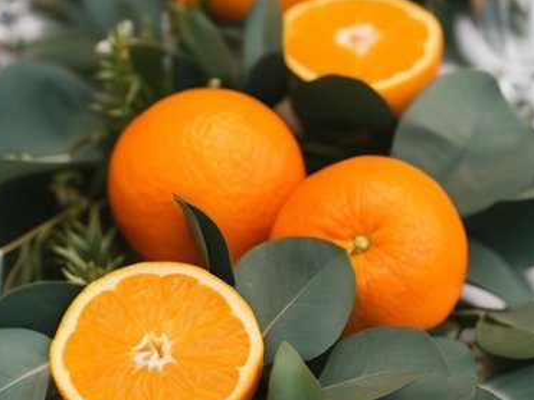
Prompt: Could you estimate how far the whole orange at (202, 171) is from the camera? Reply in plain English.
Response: That's 137cm.

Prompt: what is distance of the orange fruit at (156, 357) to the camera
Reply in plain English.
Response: 129cm from the camera.

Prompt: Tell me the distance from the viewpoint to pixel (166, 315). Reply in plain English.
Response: The depth is 130cm.

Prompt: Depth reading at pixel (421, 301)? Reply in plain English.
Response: It's roughly 133cm from the lens.

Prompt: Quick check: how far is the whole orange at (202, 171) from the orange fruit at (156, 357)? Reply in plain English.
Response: They're about 12cm apart.

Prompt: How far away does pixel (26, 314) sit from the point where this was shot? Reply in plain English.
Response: The camera is 133cm from pixel (26, 314).

